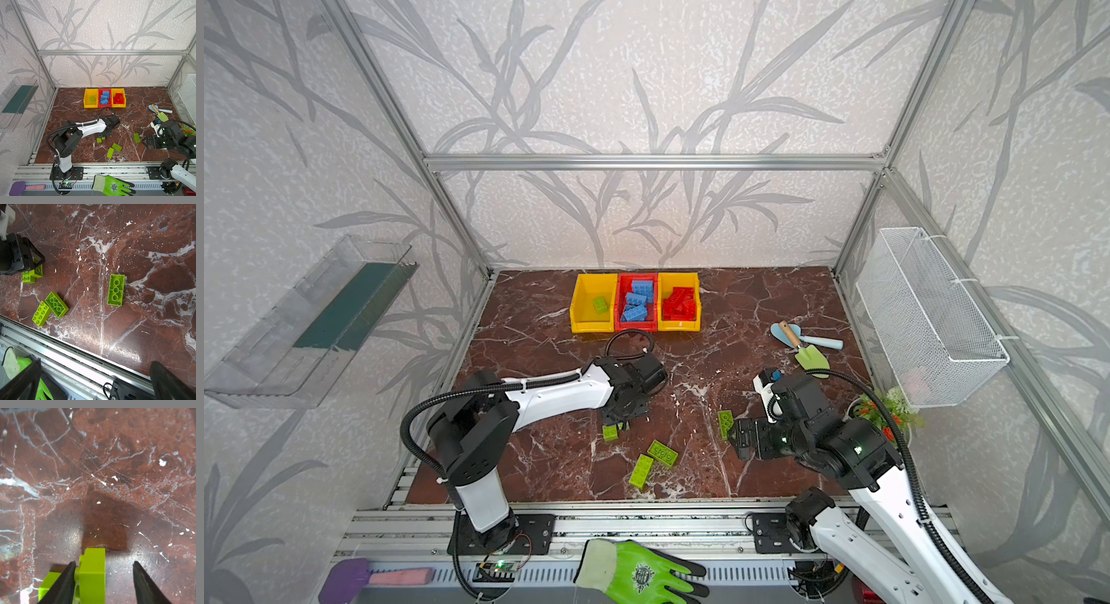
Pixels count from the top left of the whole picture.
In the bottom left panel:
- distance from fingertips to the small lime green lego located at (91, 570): 19 millimeters
